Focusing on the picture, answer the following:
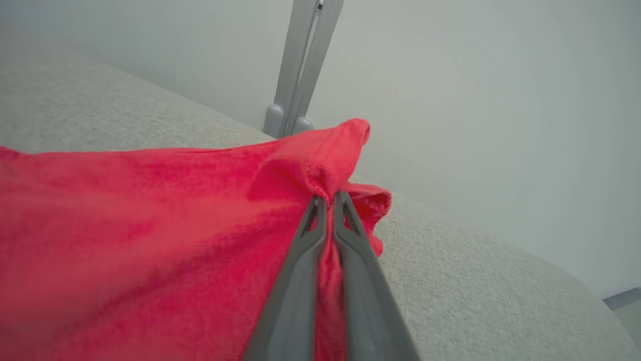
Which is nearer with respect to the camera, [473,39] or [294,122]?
[473,39]

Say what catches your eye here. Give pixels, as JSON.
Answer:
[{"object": "red garment", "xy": [150, 225]}]

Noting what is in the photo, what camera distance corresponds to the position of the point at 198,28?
1.520 ft

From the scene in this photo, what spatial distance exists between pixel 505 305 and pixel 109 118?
39.3cm

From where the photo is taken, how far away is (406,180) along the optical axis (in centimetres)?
57.3

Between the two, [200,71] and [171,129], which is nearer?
[171,129]

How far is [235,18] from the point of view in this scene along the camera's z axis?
0.437 meters

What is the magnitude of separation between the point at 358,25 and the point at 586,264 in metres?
0.815

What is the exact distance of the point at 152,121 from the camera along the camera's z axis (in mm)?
228

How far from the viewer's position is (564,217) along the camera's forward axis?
536mm

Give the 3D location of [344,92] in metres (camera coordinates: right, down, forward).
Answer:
(0.048, -0.168, 0.478)

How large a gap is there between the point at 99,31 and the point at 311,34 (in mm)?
476

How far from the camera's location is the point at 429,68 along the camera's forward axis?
1.368ft

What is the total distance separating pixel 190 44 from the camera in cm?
48.8

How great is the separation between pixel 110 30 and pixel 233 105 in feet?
0.977

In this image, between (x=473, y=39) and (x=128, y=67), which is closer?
(x=473, y=39)

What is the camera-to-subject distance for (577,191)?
48.9 centimetres

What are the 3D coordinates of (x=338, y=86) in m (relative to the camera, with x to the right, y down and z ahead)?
(0.037, -0.176, 0.474)
